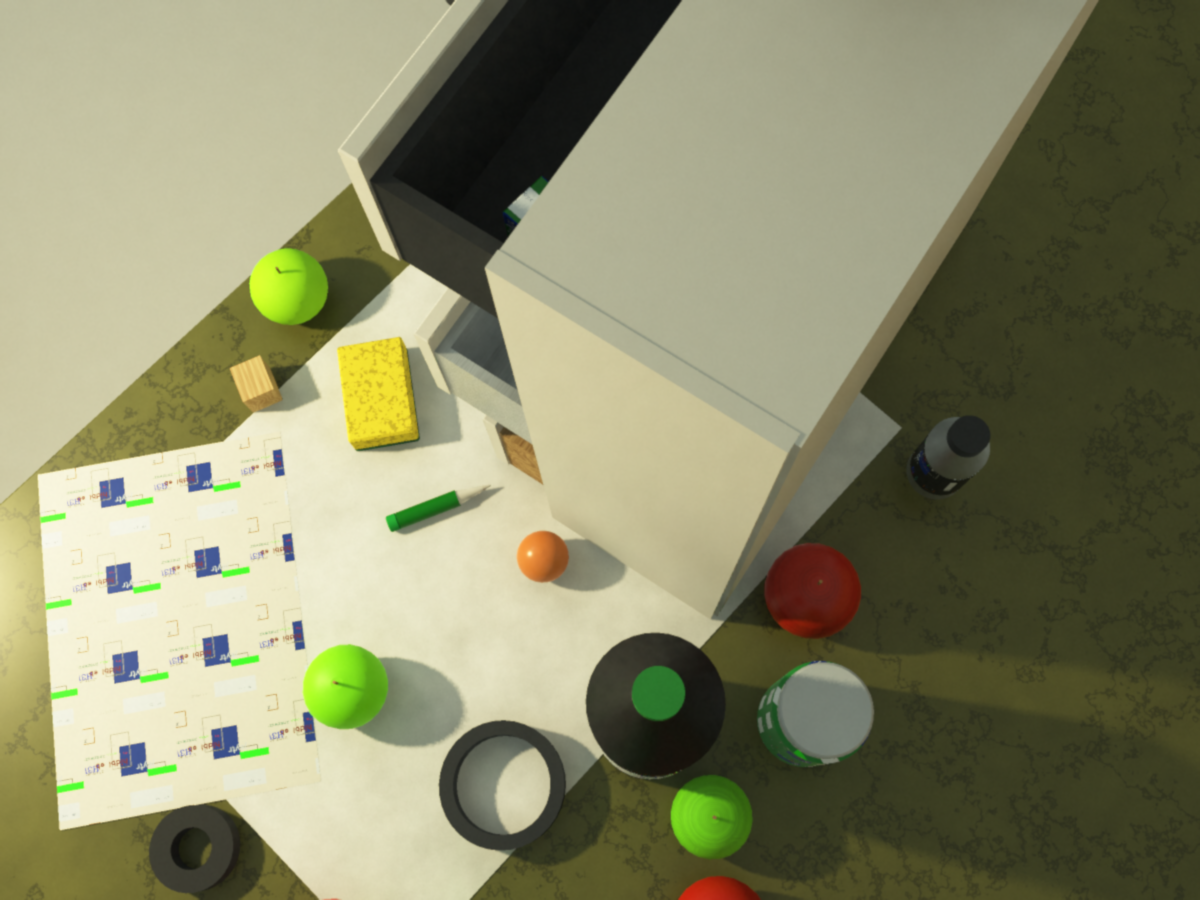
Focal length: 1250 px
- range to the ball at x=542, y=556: 40 inches
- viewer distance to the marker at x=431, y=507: 41 inches
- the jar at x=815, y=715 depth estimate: 35 inches
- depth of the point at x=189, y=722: 40 inches
